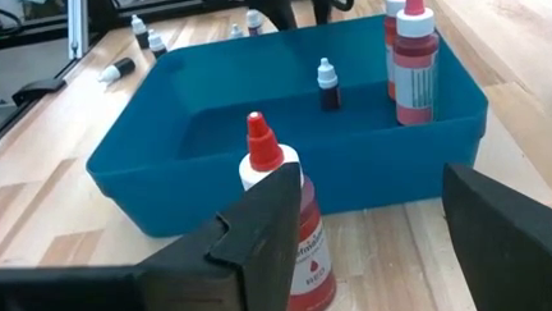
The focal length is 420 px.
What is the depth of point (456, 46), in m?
0.467
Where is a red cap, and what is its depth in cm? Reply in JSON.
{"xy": [263, 149], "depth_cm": 17.0}
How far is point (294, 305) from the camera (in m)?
0.217
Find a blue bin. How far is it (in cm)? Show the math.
Position in the image: (161, 165)
Edge pixels: (89, 158), (481, 94)
Apparent span = √((481 − 89)² + (158 − 94)²) = 397 px
Physical span ≈ 25.0 cm
Depth = focal length × physical span / apparent span = 420 × 25.0 / 397 = 26.4 cm
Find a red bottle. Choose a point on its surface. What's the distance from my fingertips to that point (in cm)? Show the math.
Where the fingertips would meet: at (369, 176), depth ≈ 10.9 cm
Red bottle: at (414, 45), depth ≈ 30.7 cm
Ahead = object depth − fingertip depth = 30.7 − 10.9 = 19.8 cm
Right of the fingertips ≈ 5.2 cm
Down from the fingertips ≈ -6.3 cm
Total distance = √(ahead² + right² + down²) = √(19.8² + 5.2² + (-6.3)²) = 21.4 cm
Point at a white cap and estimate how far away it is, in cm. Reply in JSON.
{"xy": [326, 73], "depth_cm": 37.2}
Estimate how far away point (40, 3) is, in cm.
312.1
